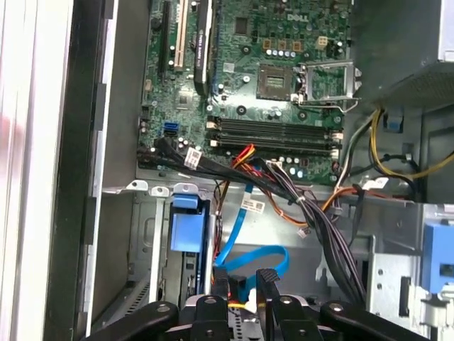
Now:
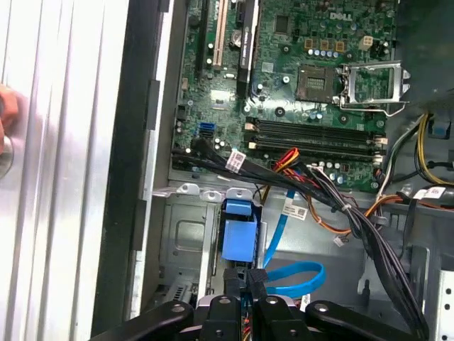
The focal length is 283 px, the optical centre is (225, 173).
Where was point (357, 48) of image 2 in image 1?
[314, 48]
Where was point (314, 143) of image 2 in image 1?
[274, 140]
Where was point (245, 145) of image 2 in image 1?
[208, 143]
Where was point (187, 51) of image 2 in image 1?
[150, 53]
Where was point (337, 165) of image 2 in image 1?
[296, 160]
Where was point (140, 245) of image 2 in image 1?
[91, 239]
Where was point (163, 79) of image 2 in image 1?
[109, 82]
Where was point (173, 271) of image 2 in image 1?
[143, 268]
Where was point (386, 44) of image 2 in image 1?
[340, 43]
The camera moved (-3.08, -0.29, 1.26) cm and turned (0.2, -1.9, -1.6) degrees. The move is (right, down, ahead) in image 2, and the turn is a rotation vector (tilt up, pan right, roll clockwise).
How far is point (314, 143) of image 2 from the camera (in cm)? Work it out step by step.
Same point in image 1: (274, 140)
Lens distortion: small
With the camera's turn undone = (274, 140) rotated by (-0.2, 1.9, 1.6) degrees = (285, 142)
Parallax in x = 285 - 314 = -29 px
Pixels from centre = 285 - 225 = 60 px
Depth = (focal length * move right - pixels from centre * move ahead) / parallax = (283 * (-3.08) - 60 * 1.26) / (-29) = (-871.64 - 75.6) / (-29) = -947.24 / (-29) = 32.7 cm
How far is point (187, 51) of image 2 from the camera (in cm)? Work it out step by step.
Same point in image 1: (150, 53)
Lens distortion: small
With the camera's turn undone = (150, 53) rotated by (-0.2, 1.9, 1.6) degrees = (163, 53)
Parallax in x = 163 - 187 = -24 px
Pixels from centre = 163 - 225 = -62 px
Depth = (focal length * move right - pixels from centre * move ahead) / parallax = (283 * (-3.08) - (-62) * 1.26) / (-24) = (-871.64 - (-78.12)) / (-24) = -793.52 / (-24) = 33.1 cm
